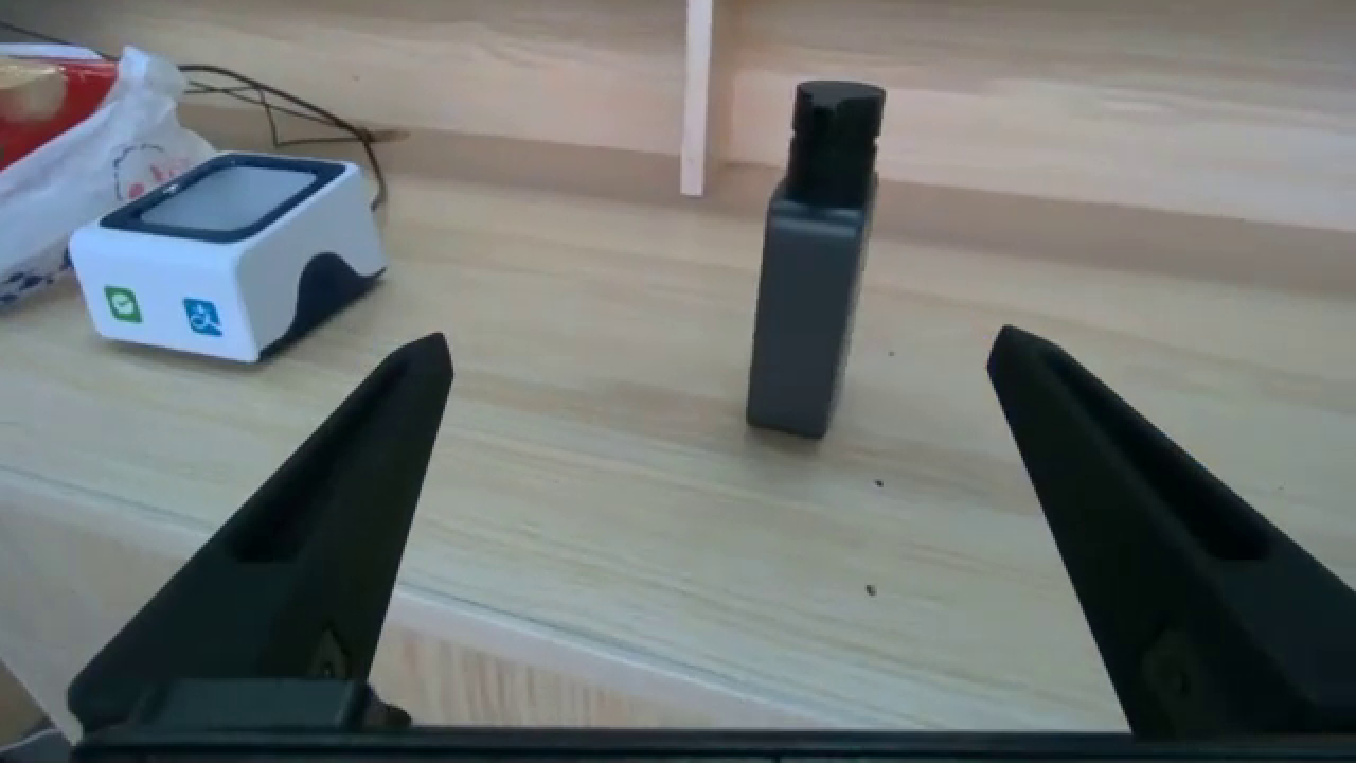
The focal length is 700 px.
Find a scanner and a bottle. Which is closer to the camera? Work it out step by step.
Scanner: at (223, 285), depth ≈ 29.8 cm
Bottle: at (816, 268), depth ≈ 24.4 cm
Compare the depths: 24.4 < 29.8
Closer to the camera: bottle
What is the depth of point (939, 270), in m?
0.40
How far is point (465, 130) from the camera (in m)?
0.64
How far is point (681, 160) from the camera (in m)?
0.57
